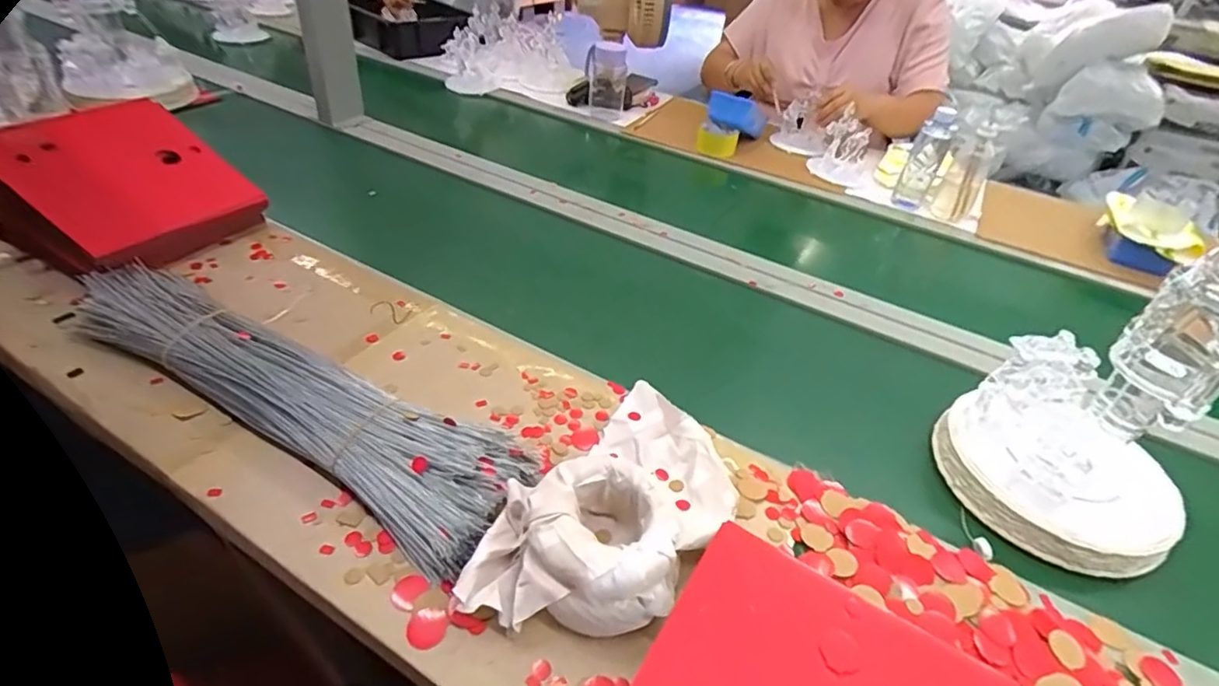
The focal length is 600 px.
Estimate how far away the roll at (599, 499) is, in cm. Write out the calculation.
Edges: (664, 396), (505, 629)
True size ≈ 24.3 cm
Apparent size = √((664 - 505)² + (629 - 396)²) = 282 px
Distance = focal length × true size / apparent size = 600 × 24.3 / 282 = 51.7 cm
